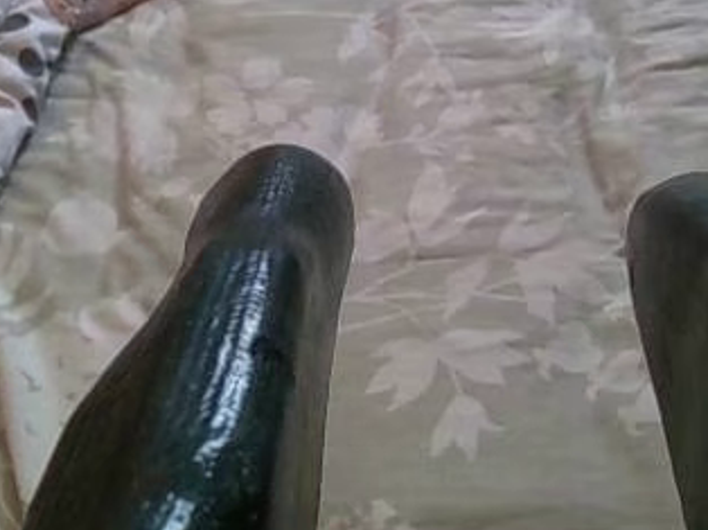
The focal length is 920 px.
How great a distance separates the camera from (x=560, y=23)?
22.01 inches

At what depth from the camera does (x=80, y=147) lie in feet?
1.905

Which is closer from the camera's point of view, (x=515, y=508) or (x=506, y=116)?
(x=515, y=508)

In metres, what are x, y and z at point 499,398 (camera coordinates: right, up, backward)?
(0.065, -0.060, -0.418)

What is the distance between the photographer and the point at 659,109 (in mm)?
499

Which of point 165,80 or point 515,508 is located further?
point 165,80

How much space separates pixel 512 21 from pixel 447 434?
28.8 cm

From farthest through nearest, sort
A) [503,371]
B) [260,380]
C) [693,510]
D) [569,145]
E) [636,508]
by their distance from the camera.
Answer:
[569,145] → [503,371] → [636,508] → [693,510] → [260,380]

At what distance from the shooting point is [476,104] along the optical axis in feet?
1.744

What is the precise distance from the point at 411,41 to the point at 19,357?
29.9 cm

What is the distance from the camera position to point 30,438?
1.484 feet

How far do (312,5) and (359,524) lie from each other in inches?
14.59

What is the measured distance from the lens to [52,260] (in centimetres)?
52.6

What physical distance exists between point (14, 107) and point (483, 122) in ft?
0.979

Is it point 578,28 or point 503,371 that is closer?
point 503,371

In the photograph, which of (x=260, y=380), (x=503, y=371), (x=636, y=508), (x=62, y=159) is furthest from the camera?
(x=62, y=159)

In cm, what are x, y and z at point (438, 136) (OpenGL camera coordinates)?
(4.8, 7.6, -52.3)

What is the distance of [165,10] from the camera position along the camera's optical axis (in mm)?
655

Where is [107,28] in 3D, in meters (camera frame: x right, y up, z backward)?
(-0.179, 0.172, -0.649)

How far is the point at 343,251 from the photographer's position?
0.099 metres

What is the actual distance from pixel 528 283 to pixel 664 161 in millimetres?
107

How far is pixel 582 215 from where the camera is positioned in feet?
1.531

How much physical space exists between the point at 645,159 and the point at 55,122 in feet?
1.232
